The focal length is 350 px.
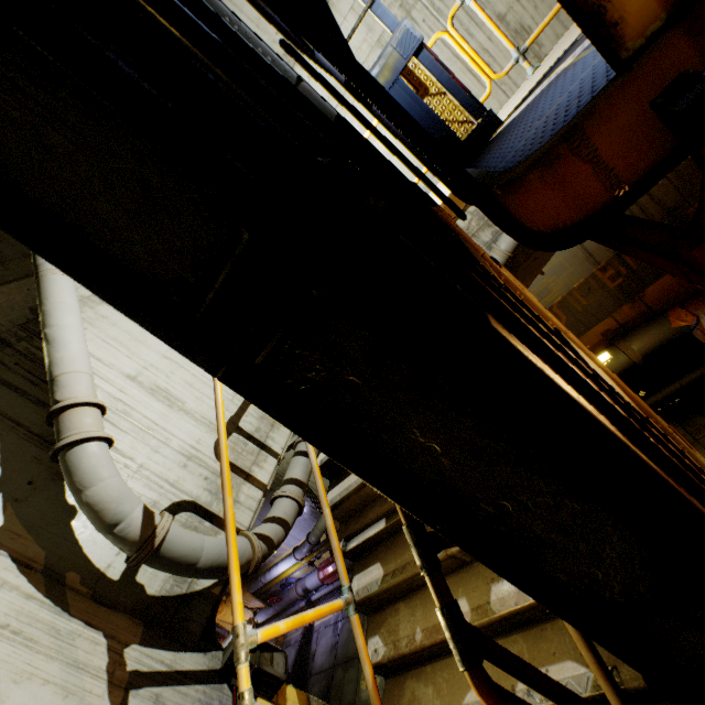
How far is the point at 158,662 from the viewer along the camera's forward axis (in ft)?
13.8

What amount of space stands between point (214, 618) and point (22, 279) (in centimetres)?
689

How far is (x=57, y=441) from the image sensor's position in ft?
14.2

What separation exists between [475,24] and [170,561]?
36.8 ft

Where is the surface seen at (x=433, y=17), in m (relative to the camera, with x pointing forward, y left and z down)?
(7.60, -1.75, -7.23)

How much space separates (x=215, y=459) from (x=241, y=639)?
4.75 m

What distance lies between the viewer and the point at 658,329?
8.91 metres

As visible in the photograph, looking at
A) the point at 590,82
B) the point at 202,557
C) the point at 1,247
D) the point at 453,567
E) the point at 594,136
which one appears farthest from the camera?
the point at 1,247

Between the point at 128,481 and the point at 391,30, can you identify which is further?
the point at 128,481

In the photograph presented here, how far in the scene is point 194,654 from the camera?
4.60 metres

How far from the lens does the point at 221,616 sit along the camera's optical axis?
18.9 metres

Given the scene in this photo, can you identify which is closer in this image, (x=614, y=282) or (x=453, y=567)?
(x=453, y=567)

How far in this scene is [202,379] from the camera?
780cm

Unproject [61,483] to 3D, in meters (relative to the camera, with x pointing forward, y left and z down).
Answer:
(4.95, 4.09, 1.83)

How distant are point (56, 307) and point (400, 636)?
20.2 feet

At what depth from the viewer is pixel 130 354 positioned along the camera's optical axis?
278 inches

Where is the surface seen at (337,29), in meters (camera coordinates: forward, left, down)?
(1.40, 0.06, -1.29)

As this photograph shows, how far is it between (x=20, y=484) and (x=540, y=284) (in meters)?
11.6

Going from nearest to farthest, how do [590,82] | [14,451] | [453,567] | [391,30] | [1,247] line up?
[590,82] → [453,567] → [391,30] → [14,451] → [1,247]

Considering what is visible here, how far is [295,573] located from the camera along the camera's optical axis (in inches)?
725

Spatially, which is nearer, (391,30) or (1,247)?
(391,30)

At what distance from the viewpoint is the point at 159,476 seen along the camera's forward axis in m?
5.85

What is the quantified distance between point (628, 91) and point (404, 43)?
2.98 metres
